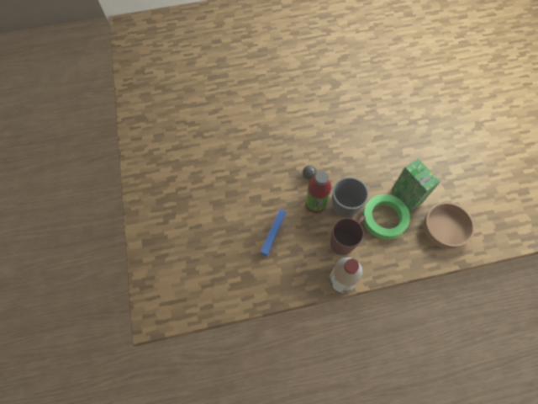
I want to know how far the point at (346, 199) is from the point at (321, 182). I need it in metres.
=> around 0.163 m
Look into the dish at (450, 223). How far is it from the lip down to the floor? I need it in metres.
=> around 0.028 m
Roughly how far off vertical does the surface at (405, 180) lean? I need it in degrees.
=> around 0 deg
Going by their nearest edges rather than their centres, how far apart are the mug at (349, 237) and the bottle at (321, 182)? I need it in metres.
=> around 0.064 m
